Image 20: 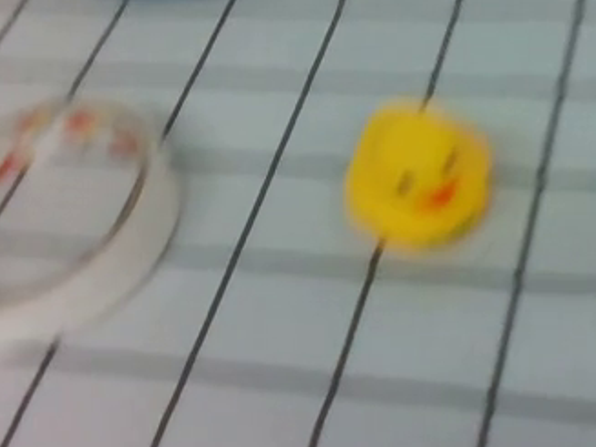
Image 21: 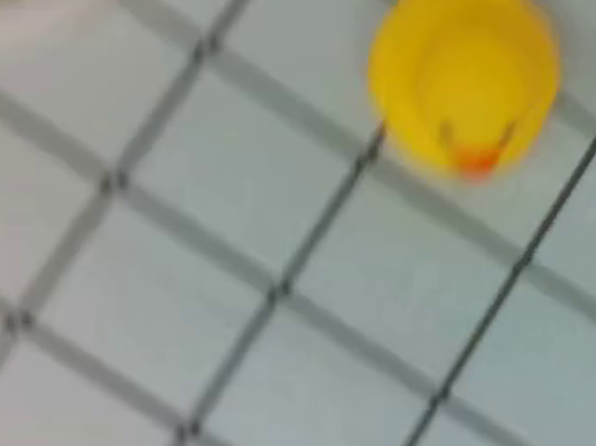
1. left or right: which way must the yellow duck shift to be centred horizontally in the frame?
left
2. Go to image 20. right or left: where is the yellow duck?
right
